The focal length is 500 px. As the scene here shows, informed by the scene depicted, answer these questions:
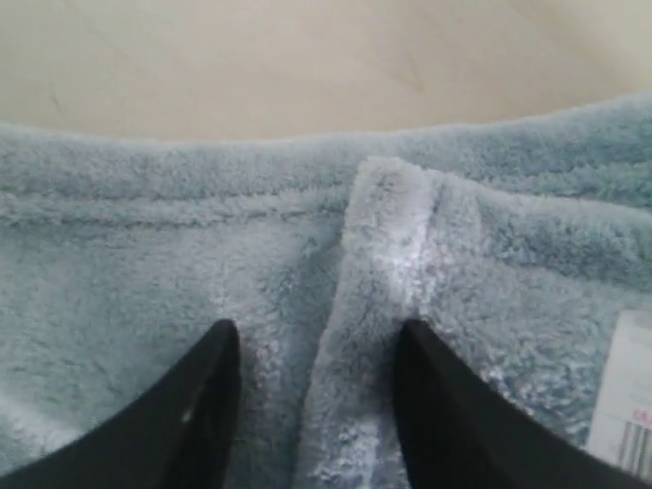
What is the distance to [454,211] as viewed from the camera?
4.69 inches

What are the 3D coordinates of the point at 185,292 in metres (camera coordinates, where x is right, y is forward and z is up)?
(-0.035, 0.126, -0.017)

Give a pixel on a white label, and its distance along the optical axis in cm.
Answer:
(627, 391), 10.7 cm

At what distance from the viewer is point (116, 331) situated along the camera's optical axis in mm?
124

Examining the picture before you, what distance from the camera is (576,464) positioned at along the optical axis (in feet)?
0.219

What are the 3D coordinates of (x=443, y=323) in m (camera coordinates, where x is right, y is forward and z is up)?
(0.027, 0.113, -0.022)

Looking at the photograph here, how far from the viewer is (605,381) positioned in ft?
0.354

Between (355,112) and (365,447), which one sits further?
(355,112)

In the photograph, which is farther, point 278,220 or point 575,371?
point 278,220

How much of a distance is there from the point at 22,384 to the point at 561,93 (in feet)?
0.553

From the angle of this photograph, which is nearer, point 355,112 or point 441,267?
point 441,267

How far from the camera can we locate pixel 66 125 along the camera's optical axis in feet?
0.469

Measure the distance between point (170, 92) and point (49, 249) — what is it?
0.182ft

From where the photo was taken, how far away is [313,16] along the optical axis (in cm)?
16.1

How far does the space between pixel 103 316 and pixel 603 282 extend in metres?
0.119

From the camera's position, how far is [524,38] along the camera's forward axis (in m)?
0.162

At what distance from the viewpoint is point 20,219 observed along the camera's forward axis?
13.2 centimetres

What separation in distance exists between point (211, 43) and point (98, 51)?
0.033 m
